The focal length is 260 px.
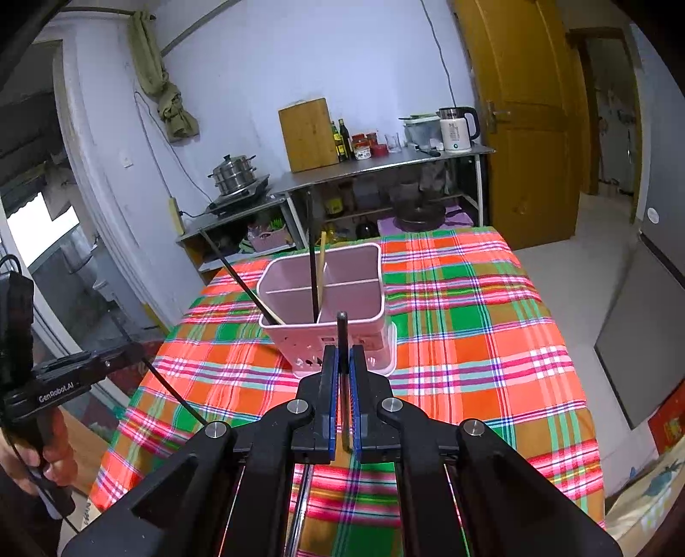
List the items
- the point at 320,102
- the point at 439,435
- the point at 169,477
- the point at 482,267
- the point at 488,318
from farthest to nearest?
the point at 320,102, the point at 482,267, the point at 488,318, the point at 439,435, the point at 169,477

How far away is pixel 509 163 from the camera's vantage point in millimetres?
1155

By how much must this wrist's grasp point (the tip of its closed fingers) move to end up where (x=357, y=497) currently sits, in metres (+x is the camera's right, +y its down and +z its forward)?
(0.016, 0.180, 0.078)

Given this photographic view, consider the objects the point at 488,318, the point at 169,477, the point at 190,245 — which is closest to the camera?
the point at 169,477

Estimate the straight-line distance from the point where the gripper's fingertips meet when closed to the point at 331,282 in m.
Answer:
0.219

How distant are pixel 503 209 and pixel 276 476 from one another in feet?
5.600

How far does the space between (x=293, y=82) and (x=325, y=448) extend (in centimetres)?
180.3

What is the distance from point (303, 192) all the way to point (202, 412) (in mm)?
1414

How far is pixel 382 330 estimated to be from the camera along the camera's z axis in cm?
27.7

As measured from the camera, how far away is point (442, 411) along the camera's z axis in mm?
259

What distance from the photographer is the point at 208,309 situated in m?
0.558

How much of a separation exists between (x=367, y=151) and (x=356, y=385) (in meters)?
1.556

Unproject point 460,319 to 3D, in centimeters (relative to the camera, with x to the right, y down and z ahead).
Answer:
(17.2, 4.7, 35.0)

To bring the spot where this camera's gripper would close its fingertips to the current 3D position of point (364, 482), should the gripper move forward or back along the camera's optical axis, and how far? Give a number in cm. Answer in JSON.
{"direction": "forward", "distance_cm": 9.0}

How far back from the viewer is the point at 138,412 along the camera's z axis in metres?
0.351

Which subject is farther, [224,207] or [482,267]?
[224,207]

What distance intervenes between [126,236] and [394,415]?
1508 mm

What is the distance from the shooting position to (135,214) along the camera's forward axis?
104.5 cm

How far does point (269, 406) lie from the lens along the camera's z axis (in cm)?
32.9

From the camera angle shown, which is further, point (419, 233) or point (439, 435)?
point (419, 233)

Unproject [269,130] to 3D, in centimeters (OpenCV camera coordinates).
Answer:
(-46.5, -101.5, 145.0)

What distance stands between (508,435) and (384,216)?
153.5cm

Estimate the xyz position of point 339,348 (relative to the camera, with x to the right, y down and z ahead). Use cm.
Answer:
(0.0, 2.7, 11.7)

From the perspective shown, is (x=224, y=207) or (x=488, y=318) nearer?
(x=488, y=318)

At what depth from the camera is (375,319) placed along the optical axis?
0.262 metres

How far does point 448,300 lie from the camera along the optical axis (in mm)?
382

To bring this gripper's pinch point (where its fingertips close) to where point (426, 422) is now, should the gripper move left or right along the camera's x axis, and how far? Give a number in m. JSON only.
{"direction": "right", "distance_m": 0.025}
